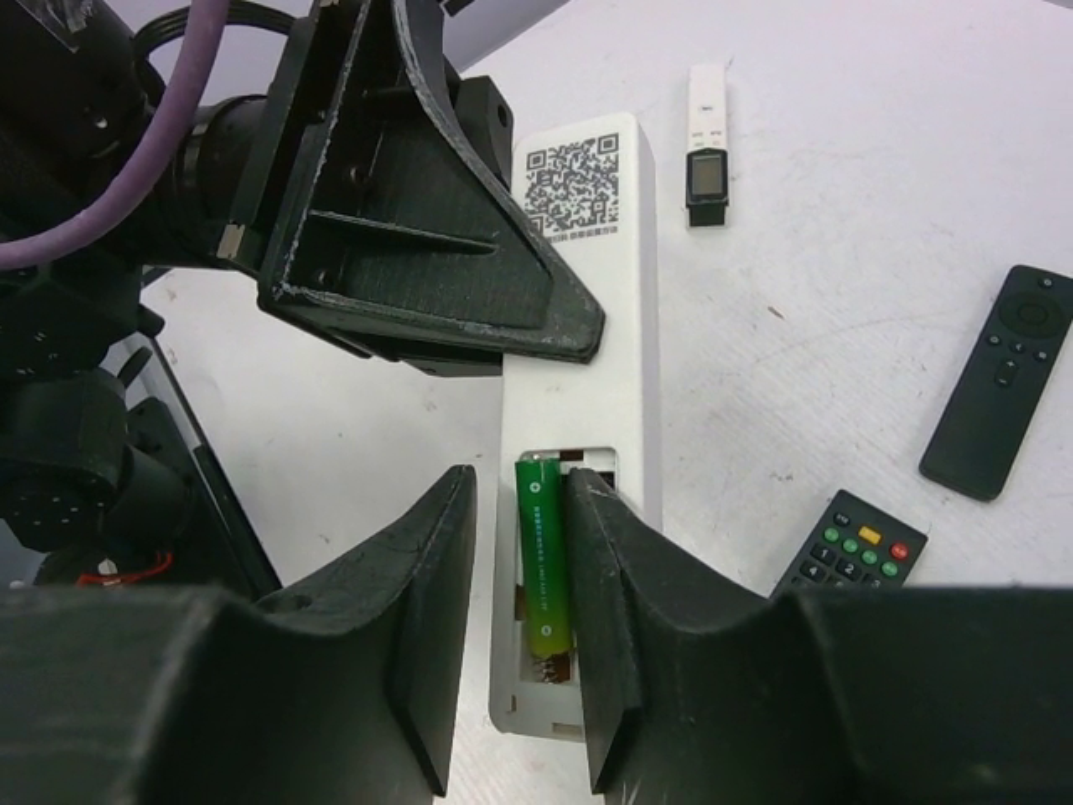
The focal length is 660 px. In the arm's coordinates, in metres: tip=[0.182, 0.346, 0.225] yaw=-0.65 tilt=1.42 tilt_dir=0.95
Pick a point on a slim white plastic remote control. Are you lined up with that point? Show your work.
Slim white plastic remote control: pixel (579, 403)
Spot straight below the gripper: (520, 483)
Offset right in the image ~ 0.015 m
Offset up in the image ~ 0.016 m
Image right, in the arm's axes = (cos(yaw), sin(yaw)) = (cos(-0.65), sin(-0.65)) = (0.796, -0.605)
Image up, in the arm's axes = (-sin(yaw), cos(yaw)) = (0.605, 0.796)
Move = offset right * image right + offset up * image up = 0.015 * (0.796, -0.605) + 0.016 * (0.605, 0.796) = (0.022, 0.004) m
New position = tip + move = (0.182, 0.346) + (0.022, 0.004) = (0.204, 0.350) m
Length of the move = sqrt(0.022**2 + 0.004**2) = 0.022 m
Lined up (within 0.02 m)? 0.022 >= 0.02, so no
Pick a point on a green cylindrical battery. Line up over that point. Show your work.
Green cylindrical battery: pixel (542, 579)
Spot straight below the gripper: (520, 483)
Offset right in the image ~ 0.004 m
Offset up in the image ~ -0.021 m
Image right, in the arm's axes = (cos(yaw), sin(yaw)) = (cos(-0.65), sin(-0.65)) = (0.796, -0.605)
Image up, in the arm's axes = (-sin(yaw), cos(yaw)) = (0.605, 0.796)
Move = offset right * image right + offset up * image up = 0.004 * (0.796, -0.605) + (-0.021) * (0.605, 0.796) = (-0.010, -0.019) m
New position = tip + move = (0.182, 0.346) + (-0.010, -0.019) = (0.172, 0.327) m
Length of the move = sqrt((-0.010)**2 + (-0.019)**2) = 0.021 m
Already lined up (within 0.02 m)? 0.021 >= 0.02, so no
